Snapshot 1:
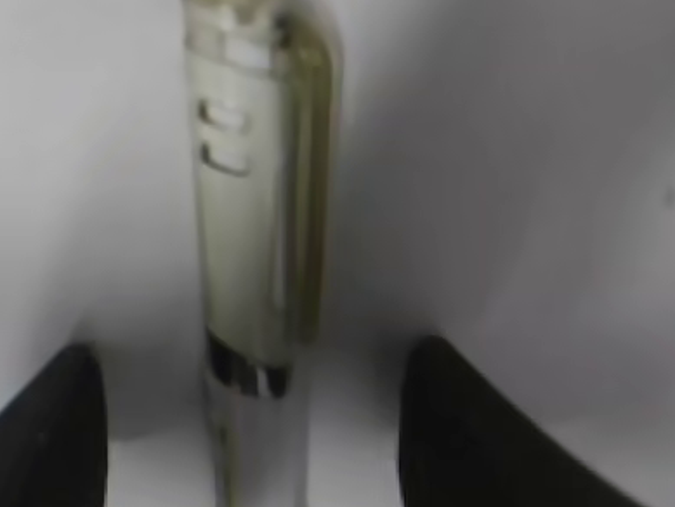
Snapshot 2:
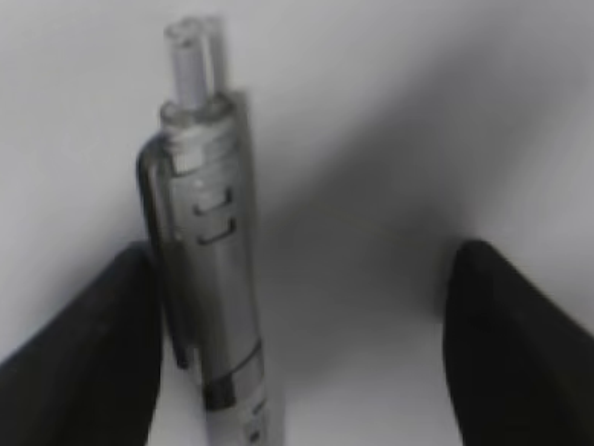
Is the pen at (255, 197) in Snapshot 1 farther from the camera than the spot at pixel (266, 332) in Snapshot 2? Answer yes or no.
no
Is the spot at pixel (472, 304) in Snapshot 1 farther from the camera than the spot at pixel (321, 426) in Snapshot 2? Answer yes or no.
no
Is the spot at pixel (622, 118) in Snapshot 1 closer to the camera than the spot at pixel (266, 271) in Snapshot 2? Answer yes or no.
yes
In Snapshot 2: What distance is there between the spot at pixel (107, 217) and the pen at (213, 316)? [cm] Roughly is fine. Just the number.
2
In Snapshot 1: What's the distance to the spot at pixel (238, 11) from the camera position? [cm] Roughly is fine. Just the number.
9
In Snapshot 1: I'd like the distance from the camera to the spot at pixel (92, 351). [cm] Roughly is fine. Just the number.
11
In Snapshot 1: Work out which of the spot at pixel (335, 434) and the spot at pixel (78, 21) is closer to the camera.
spot at pixel (78, 21)
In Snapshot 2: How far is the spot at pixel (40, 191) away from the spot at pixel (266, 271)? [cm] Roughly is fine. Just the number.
4
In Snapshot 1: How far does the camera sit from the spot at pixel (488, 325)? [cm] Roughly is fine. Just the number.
12
